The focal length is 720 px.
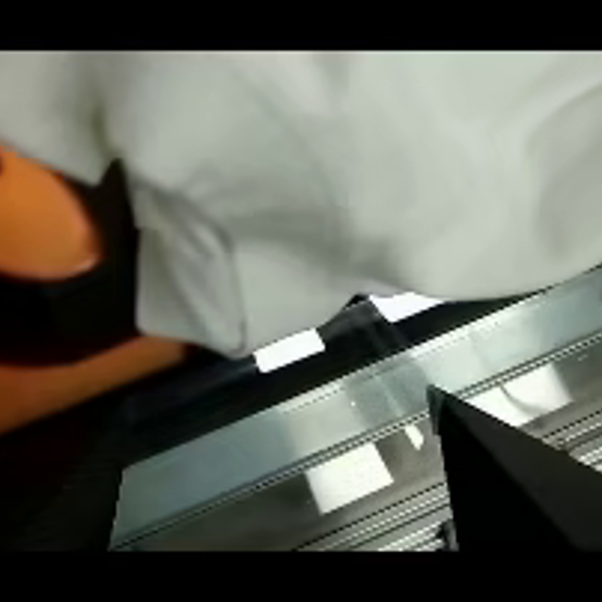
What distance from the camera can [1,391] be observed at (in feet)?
0.902

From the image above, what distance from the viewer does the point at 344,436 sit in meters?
0.329

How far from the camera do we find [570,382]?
35.4 centimetres

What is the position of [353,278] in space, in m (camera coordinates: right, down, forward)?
(0.022, -0.009, 0.297)

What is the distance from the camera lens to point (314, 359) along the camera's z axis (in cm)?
30.6

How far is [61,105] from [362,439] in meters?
0.196

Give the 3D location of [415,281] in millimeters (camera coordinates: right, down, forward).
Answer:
(48, -8, 304)

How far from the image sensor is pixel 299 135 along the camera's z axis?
259 mm

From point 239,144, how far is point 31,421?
0.140m

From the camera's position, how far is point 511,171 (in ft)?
0.983

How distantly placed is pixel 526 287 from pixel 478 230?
34 millimetres

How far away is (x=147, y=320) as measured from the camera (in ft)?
0.909

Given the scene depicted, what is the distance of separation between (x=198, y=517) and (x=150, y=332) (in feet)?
0.330

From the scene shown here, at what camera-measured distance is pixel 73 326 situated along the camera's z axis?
0.890 feet

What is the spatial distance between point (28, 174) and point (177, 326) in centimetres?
8.0

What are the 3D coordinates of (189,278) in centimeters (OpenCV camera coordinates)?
(-4.2, -0.8, 26.8)

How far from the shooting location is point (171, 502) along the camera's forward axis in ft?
1.039
